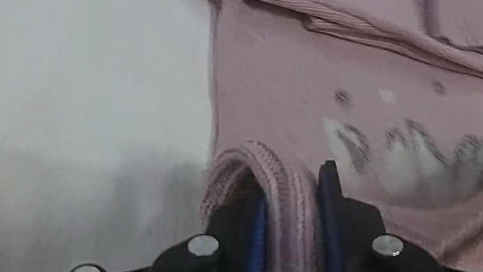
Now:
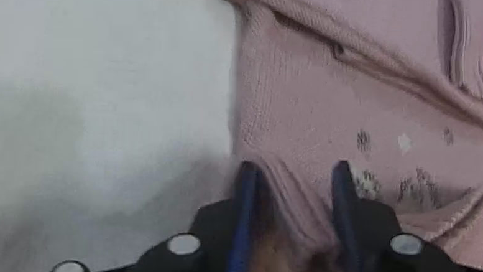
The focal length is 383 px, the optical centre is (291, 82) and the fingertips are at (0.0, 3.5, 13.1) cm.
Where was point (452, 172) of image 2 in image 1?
[447, 121]
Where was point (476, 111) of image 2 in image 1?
[466, 61]
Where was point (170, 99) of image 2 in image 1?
[159, 83]
